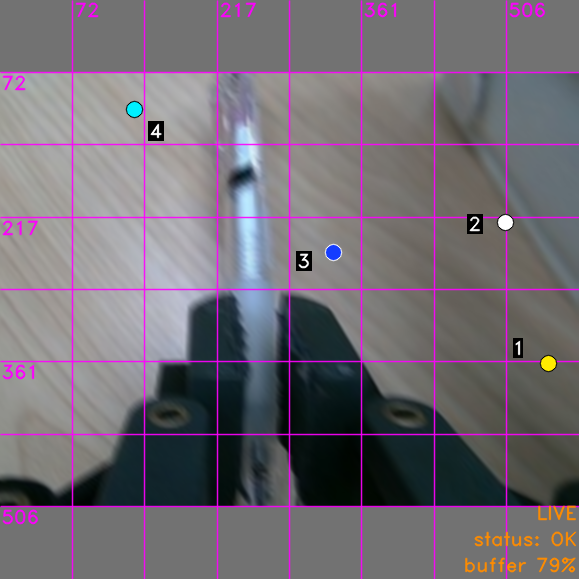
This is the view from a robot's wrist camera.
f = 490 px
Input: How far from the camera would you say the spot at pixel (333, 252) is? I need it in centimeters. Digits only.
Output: 14.8
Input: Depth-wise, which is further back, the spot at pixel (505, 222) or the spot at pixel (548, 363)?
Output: spot at pixel (505, 222)
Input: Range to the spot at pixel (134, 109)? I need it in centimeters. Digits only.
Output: 17.3
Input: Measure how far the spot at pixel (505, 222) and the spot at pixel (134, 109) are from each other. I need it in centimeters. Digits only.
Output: 13.0
